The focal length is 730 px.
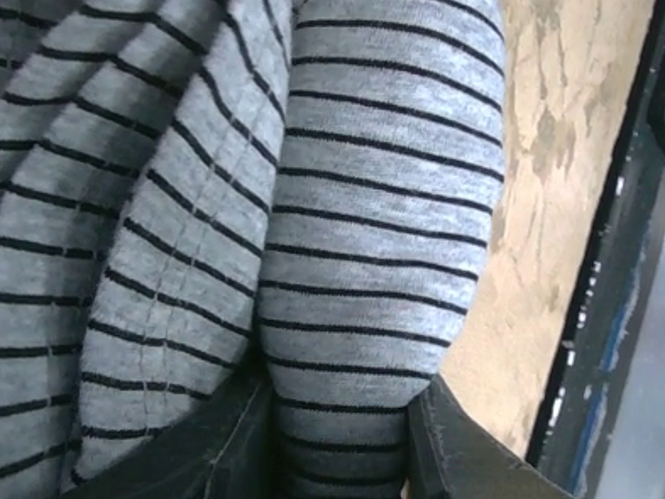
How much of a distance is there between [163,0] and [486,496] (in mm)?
67

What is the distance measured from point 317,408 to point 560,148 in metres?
0.21

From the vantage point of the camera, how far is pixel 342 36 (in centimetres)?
11.2

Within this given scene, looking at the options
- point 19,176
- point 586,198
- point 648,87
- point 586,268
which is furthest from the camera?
point 648,87

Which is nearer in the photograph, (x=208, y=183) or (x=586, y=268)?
(x=208, y=183)

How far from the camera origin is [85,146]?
0.09 meters

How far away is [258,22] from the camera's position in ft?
0.31

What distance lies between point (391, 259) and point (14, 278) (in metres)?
0.05

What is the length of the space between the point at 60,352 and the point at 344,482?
0.05 m

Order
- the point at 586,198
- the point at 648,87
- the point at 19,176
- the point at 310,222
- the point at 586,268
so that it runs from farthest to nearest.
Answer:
the point at 648,87, the point at 586,268, the point at 586,198, the point at 310,222, the point at 19,176

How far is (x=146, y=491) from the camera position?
79mm

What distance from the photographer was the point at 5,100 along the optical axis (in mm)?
87

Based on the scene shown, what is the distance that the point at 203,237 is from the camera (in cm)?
10.0

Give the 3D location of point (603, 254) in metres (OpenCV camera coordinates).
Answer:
(0.134, 0.003, 0.353)

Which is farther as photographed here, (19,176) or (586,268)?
(586,268)

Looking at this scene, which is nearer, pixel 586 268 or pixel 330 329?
pixel 330 329

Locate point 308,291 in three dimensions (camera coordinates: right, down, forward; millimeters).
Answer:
(-3, 6, 113)

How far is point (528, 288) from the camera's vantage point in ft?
0.93

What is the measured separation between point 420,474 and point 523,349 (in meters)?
0.22

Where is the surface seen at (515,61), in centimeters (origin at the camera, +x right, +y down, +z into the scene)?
(6.0, -6.1, 23.5)

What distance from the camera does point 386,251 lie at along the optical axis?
11.3 centimetres

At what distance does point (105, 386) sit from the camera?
0.09 meters
